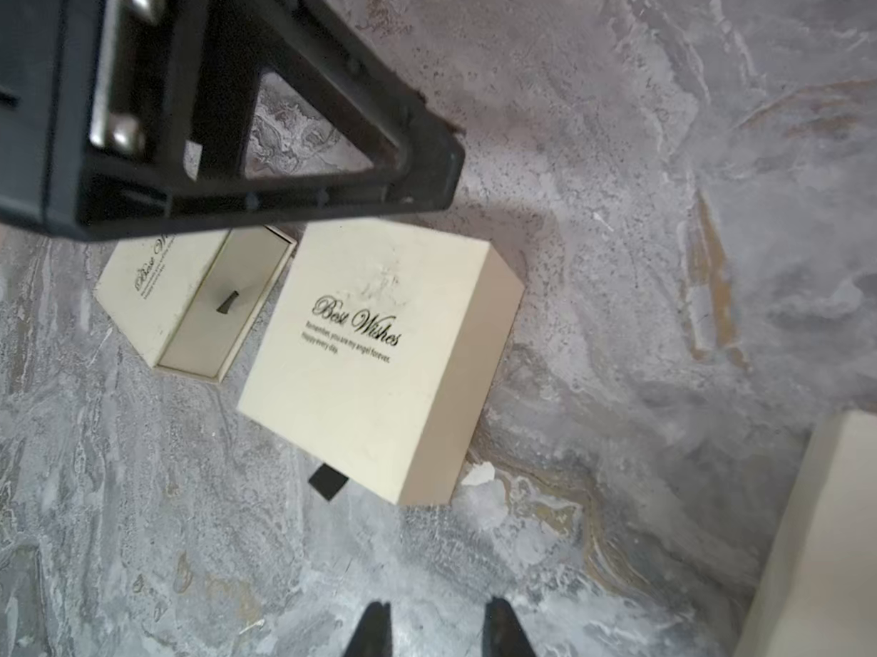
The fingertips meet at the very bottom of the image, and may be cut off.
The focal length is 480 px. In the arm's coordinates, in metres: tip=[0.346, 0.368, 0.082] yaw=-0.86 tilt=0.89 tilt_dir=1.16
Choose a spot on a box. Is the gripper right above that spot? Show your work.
Box: at (380, 349)
Spot straight below the gripper: (540, 591)
Offset right in the image ≈ -0.038 m
Offset up in the image ≈ 0.068 m
Image right, in the arm's axes = (cos(yaw), sin(yaw)) = (cos(-0.86), sin(-0.86)) = (0.652, -0.758)
Image up, in the arm's axes = (-sin(yaw), cos(yaw)) = (0.758, 0.652)
Move = offset right × image right + offset up × image up = -0.038 × (0.652, -0.758) + 0.068 × (0.758, 0.652) = (0.027, 0.073) m
Target = tip + move = (0.346, 0.368) + (0.027, 0.073) = (0.373, 0.441) m
Length of the move = √(0.027² + 0.073²) = 0.078 m
Lined up (within 0.02 m)? 0.078 ≥ 0.02, so no
